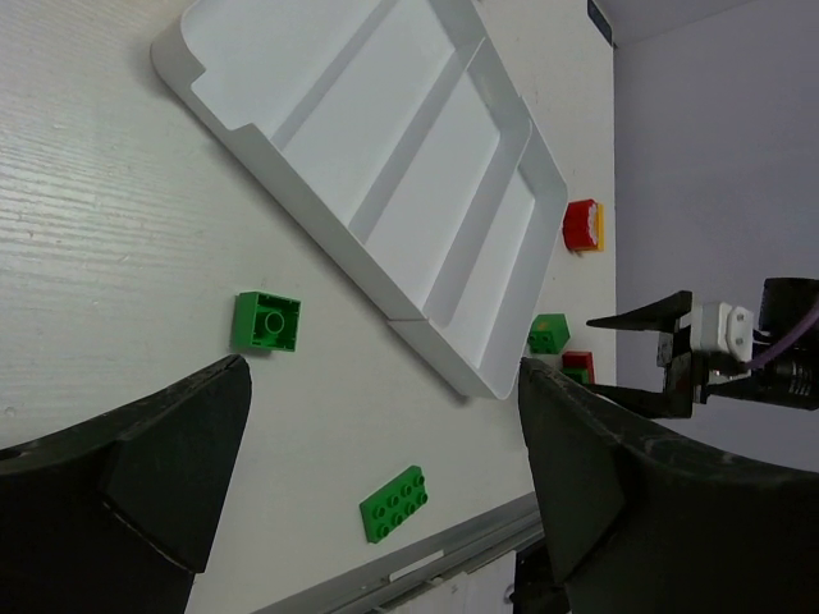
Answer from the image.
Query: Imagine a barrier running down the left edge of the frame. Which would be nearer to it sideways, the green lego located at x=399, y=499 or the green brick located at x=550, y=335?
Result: the green lego
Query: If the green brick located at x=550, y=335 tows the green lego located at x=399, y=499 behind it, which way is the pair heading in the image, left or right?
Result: right
